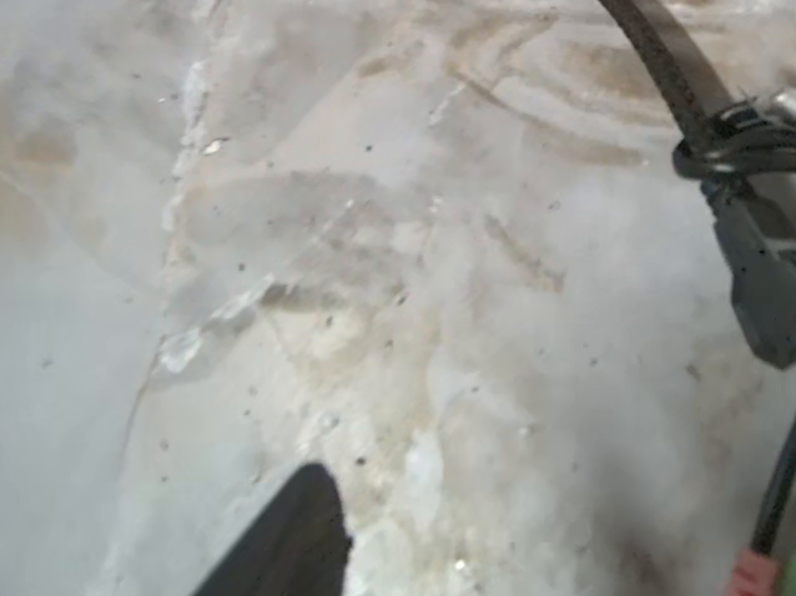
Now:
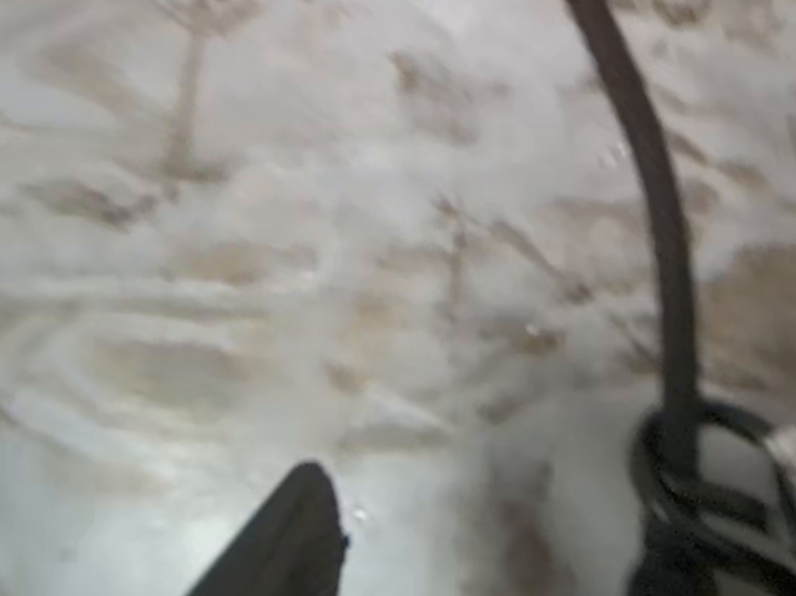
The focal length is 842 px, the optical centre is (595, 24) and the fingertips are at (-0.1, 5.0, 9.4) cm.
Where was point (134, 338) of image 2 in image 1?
[604, 44]
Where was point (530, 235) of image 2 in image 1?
out of view
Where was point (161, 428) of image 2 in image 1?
[633, 113]
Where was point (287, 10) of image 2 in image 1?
out of view
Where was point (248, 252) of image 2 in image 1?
out of view
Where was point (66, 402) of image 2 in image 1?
[546, 90]
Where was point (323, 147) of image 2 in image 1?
out of view
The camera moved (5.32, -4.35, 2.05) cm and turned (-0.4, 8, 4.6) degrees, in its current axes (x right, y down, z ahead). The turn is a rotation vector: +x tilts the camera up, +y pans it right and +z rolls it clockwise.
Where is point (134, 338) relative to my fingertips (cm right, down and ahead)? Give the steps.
Match in image 1: (604, 44)
Lens distortion: small
With the camera's turn undone = (604, 44) rotated by (0.4, -8, -4.6) degrees = (487, 42)
Disparity in x = 487 - 134 = 353 px
Pixels from centre = 487 - 595 = -108 px
Depth = (focal length · move right - pixels from centre · move ahead) / disparity = (842 · 5.32 - (-108) · 2.05) / 353 = (4479.44 - (-221.4)) / 353 = 4700.84 / 353 = 13.3 cm
Right of the camera ≈ -7.3 cm
Down from the camera ≈ 4.6 cm
Offset = (right, down, depth) - fingertips = (-7.3, 4.6, 13.3) - (-0.1, 5.0, 9.4) = (-7.2, -0.4, 3.9) cm
Would closing now pinch that exact spot? no
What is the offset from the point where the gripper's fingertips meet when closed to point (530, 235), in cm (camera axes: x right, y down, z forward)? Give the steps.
Match in image 1: out of view, so can't triangulate
Estimated depth ≈ 12.9 cm
Right of the camera ≈ -1.0 cm
Down from the camera ≈ 3.0 cm
Offset = (right, down, depth) - fingertips = (-1.0, 3.0, 12.9) - (-0.1, 5.0, 9.4) = (-0.9, -2.0, 3.5) cm
Would closing now pinch that exact spot? no
